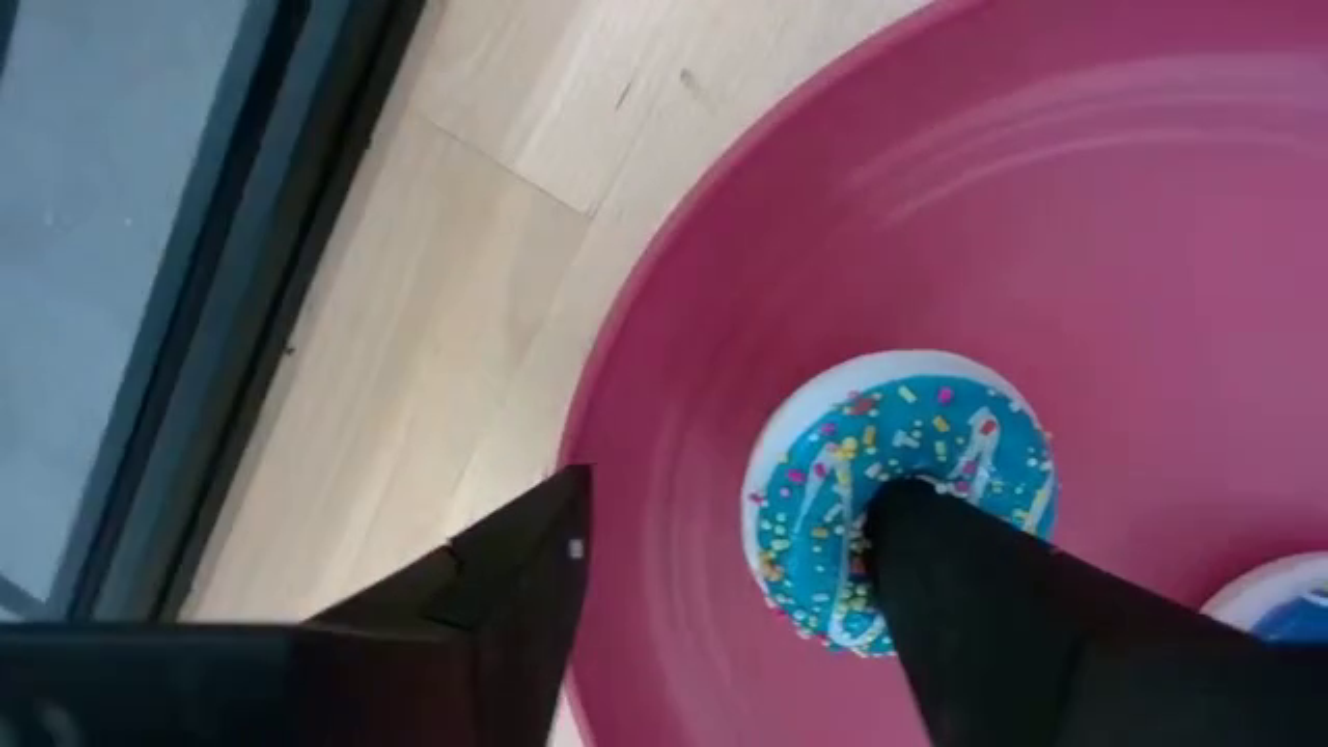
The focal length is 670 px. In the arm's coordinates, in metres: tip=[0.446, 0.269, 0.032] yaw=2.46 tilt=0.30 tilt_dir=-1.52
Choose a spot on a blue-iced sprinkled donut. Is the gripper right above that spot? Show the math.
Blue-iced sprinkled donut: pixel (833, 499)
Spot straight below the gripper: (732, 497)
Offset right in the picture ≈ 0.015 m
Offset up in the picture ≈ 0.003 m
Picture right, in the arm's axes = (cos(yaw), sin(yaw)) = (cos(2.46), sin(2.46)) = (-0.777, 0.630)
Picture up, in the arm's axes = (-sin(yaw), cos(yaw)) = (-0.630, -0.777)
Move = offset right · picture right + offset up · picture up = 0.015 · (-0.777, 0.630) + 0.003 · (-0.630, -0.777) = (-0.014, 0.007) m
Goal = tip + move = (0.446, 0.269) + (-0.014, 0.007) = (0.432, 0.276) m
Length of the move = √((-0.014)² + 0.007²) = 0.016 m
Lined up (within 0.02 m)? 0.016 < 0.02, so yes
